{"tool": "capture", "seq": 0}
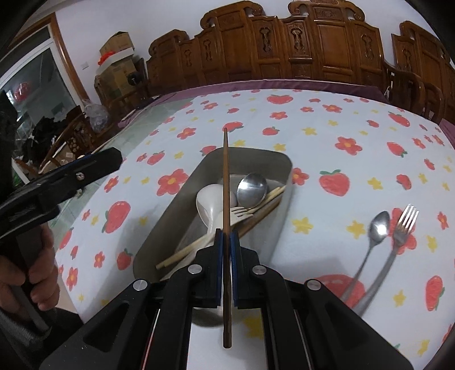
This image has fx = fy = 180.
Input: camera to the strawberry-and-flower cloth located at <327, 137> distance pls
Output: around 289 millimetres
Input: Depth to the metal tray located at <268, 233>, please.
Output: around 200 millimetres
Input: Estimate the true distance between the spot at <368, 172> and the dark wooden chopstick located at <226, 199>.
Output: around 239 millimetres
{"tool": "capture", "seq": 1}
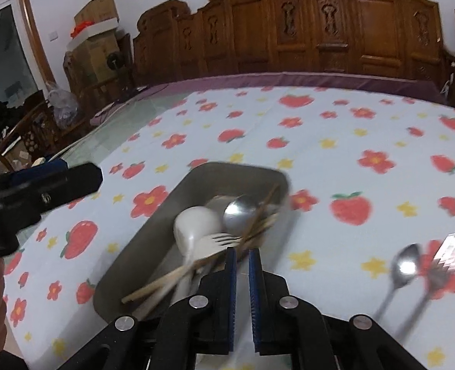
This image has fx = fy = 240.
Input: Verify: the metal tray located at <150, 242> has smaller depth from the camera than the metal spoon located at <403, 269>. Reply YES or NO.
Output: NO
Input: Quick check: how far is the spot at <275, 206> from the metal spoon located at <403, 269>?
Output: around 158 millimetres
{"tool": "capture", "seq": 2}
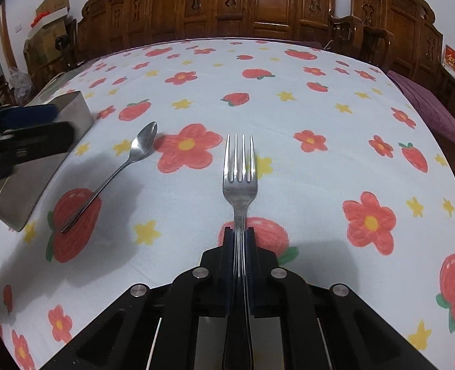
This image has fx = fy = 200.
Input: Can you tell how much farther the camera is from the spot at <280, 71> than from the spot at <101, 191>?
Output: around 132 millimetres
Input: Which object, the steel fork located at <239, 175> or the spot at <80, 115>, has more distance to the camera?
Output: the spot at <80, 115>
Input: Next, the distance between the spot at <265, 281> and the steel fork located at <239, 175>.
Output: around 94 millimetres
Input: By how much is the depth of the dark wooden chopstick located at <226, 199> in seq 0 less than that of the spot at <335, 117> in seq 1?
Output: 270 millimetres
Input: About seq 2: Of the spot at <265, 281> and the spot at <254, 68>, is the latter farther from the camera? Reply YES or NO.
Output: YES
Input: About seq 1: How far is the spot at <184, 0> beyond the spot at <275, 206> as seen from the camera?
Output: around 973 millimetres
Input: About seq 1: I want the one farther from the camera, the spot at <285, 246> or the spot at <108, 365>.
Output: the spot at <285, 246>
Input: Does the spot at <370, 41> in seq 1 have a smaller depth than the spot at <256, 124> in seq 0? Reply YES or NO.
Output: NO
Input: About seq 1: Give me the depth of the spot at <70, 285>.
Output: around 252 millimetres
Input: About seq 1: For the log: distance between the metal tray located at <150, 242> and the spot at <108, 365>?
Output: around 195 millimetres
